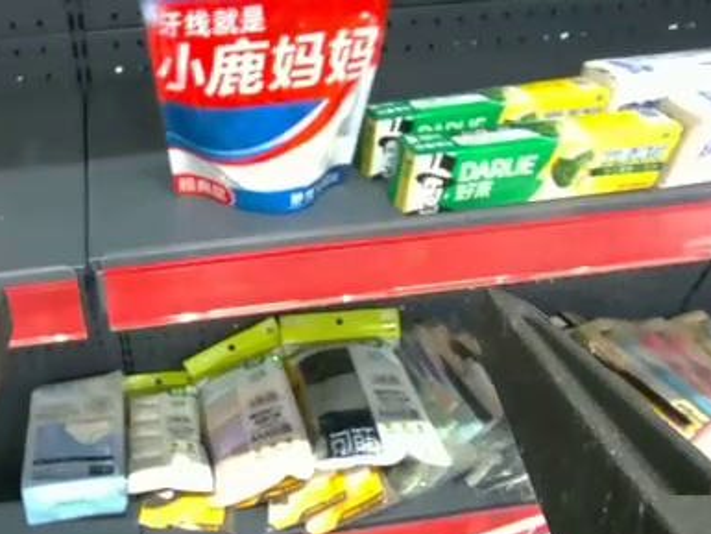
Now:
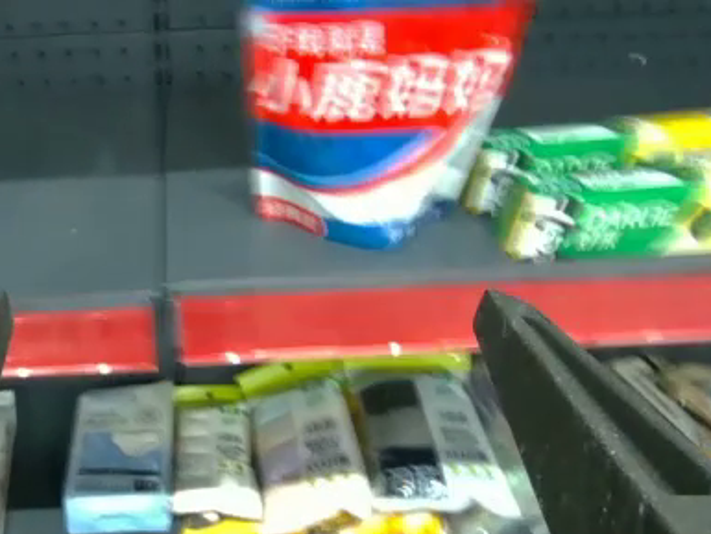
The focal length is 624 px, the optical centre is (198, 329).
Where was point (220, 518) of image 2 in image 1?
[175, 495]
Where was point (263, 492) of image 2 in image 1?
[213, 466]
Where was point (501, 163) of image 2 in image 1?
[386, 129]
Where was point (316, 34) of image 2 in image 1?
[205, 18]
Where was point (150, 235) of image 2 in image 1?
[75, 216]
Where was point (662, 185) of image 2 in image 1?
[522, 139]
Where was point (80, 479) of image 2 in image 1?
[36, 470]
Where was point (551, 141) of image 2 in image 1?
[430, 108]
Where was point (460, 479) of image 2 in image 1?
[395, 435]
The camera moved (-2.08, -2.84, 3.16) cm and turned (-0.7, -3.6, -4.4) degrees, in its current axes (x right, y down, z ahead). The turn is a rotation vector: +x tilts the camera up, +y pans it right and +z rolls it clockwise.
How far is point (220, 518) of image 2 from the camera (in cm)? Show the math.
Same point in image 1: (175, 495)
Lens distortion: small
With the camera's turn undone = (175, 495) rotated by (0.7, 3.6, 4.4) degrees = (202, 486)
Parallax in y = 486 - 518 = -32 px
Pixels from centre = 486 - 329 = 157 px
Depth = (focal length × move down - pixels from centre × move ahead) / parallax = (624 × (-2.84) - 157 × 3.16) / (-32) = (-1772.16 - 496.12) / (-32) = -2268.28 / (-32) = 70.9 cm
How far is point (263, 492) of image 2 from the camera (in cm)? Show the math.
Same point in image 1: (213, 466)
Lens distortion: small
With the camera's turn undone = (213, 466) rotated by (0.7, 3.6, 4.4) degrees = (242, 461)
Parallax in y = 461 - 492 = -31 px
Pixels from centre = 461 - 329 = 132 px
Depth = (focal length × move down - pixels from centre × move ahead) / parallax = (624 × (-2.84) - 132 × 3.16) / (-31) = (-1772.16 - 417.12) / (-31) = -2189.28 / (-31) = 70.6 cm
